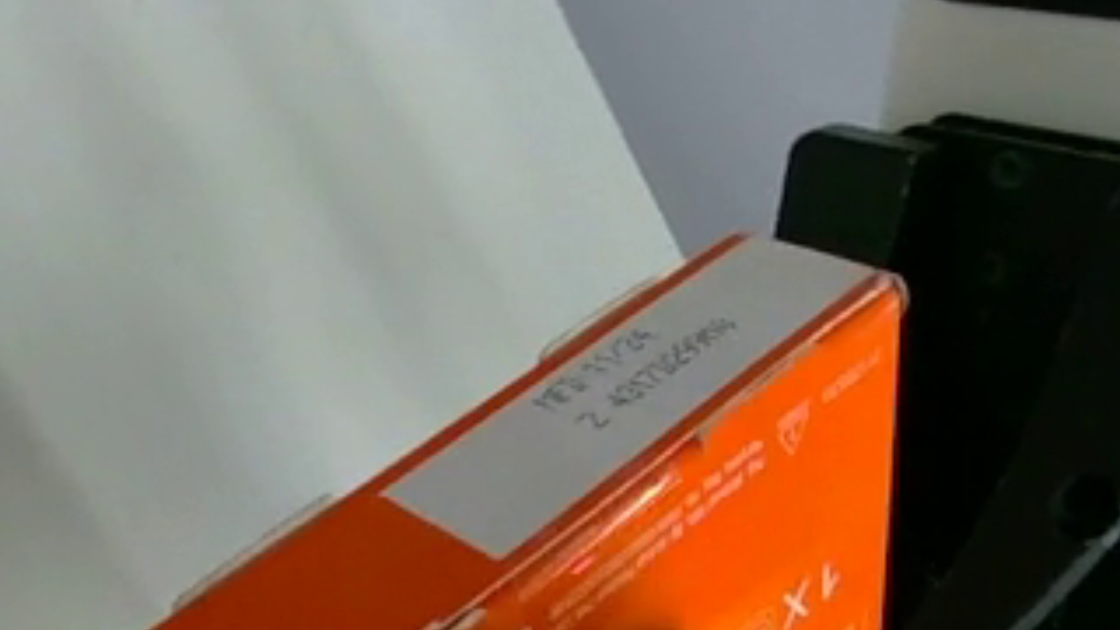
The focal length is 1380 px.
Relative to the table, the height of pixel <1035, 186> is 258 millimeters.
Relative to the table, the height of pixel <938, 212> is 243 millimeters.
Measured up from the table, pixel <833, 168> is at 234 millimeters.
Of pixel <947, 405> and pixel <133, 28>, pixel <947, 405> is higher.
